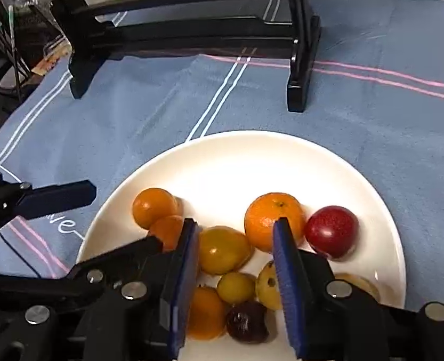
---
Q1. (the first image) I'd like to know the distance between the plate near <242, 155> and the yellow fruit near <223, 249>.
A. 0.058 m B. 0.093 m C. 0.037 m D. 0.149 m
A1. B. 0.093 m

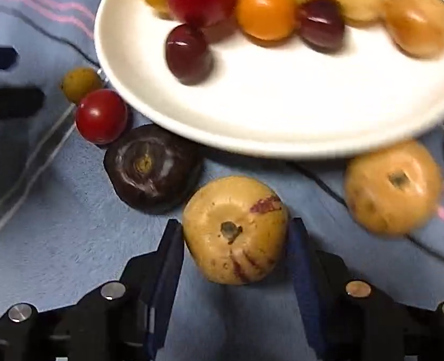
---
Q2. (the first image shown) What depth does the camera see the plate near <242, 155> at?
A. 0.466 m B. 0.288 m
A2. B. 0.288 m

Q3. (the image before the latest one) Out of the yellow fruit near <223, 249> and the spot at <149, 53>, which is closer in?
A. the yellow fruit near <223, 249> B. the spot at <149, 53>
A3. A. the yellow fruit near <223, 249>

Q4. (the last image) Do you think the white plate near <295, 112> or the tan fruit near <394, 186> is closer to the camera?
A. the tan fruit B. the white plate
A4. A. the tan fruit

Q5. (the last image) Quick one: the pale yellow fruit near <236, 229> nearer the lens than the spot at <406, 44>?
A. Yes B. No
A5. A. Yes

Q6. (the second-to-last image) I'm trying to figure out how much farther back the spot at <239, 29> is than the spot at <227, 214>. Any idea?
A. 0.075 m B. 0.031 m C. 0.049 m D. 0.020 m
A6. A. 0.075 m

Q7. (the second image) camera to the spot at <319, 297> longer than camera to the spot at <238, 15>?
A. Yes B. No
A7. B. No

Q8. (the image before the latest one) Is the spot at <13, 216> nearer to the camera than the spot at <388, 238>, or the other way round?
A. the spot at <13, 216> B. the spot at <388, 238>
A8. A. the spot at <13, 216>

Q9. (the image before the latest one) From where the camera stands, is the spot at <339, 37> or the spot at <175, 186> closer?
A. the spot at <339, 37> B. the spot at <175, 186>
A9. B. the spot at <175, 186>

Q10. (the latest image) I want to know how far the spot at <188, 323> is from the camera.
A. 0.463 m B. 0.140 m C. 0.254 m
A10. B. 0.140 m

